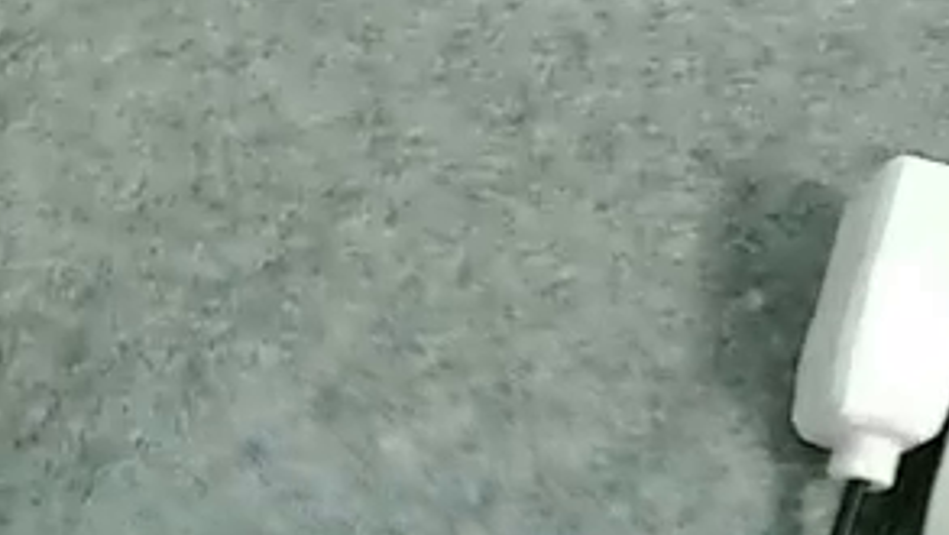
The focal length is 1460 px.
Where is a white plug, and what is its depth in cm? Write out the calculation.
Position in the image: (914, 257)
Edges: (849, 477), (941, 163)
Span in the image = sqrt((941 - 849)^2 + (477 - 163)^2) = 327 px
True span ≈ 5.5 cm
Distance = focal length * true span / span in the image = 1460 * 5.5 / 327 = 24.6 cm
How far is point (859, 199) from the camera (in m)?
0.258
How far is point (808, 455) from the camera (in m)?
0.266
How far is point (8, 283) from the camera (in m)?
0.285
